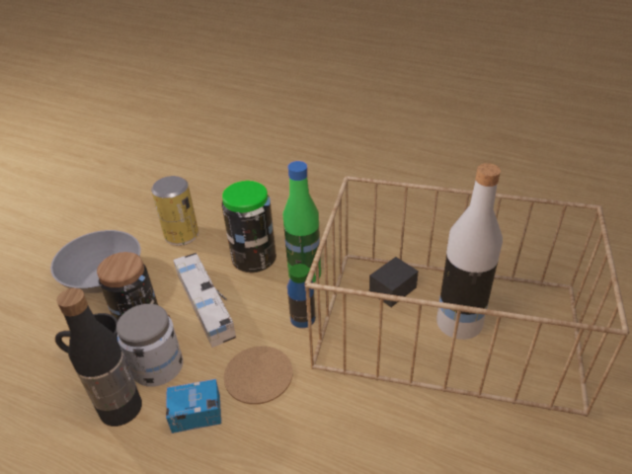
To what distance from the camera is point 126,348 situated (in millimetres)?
805

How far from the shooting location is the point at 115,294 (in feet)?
2.88

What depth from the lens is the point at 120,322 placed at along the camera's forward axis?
0.82m

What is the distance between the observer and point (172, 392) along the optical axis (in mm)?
804

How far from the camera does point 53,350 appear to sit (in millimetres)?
923

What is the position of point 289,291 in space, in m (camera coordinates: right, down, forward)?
(-0.040, 0.086, 0.890)

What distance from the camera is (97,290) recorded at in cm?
97.5

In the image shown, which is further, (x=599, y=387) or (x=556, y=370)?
(x=556, y=370)

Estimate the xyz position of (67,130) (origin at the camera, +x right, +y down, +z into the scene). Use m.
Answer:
(-0.620, -0.265, 1.457)

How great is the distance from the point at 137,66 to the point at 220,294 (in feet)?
3.40

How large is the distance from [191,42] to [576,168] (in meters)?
1.26

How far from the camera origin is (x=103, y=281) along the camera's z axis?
873mm

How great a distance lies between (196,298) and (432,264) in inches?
16.71

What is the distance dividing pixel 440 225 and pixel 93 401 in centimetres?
69.0

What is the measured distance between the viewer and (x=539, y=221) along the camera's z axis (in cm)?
112.0

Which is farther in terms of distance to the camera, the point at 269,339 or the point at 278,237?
the point at 278,237

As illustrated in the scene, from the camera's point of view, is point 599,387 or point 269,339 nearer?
point 599,387
